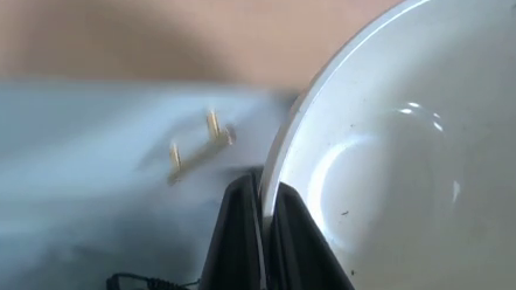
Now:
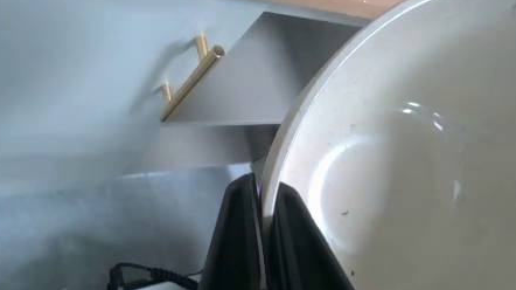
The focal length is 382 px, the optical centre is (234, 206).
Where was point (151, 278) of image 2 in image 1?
[148, 289]
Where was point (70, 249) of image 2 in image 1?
[68, 258]
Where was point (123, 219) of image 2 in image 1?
[120, 229]
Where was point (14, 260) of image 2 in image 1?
[12, 268]
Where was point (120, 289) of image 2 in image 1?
out of view
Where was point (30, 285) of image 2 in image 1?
out of view
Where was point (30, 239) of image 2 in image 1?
[28, 248]
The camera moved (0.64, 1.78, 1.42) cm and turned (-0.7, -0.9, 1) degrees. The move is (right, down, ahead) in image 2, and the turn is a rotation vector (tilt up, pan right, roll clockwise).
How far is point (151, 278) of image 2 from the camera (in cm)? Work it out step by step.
Same point in image 1: (148, 289)
Lens distortion: small
Corrected for the turn = (148, 289) rotated by (0.7, 0.9, -1) degrees = (156, 285)
Parallax in y = 285 - 278 = 7 px, too small to triangulate
Depth ≈ 75.0 cm
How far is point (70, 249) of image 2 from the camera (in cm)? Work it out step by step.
Same point in image 1: (68, 258)
Lens distortion: small
Corrected for the turn = (68, 258) rotated by (0.7, 0.9, -1) degrees = (76, 256)
Parallax in y = 256 - 249 = 7 px, too small to triangulate
Depth ≈ 86.4 cm
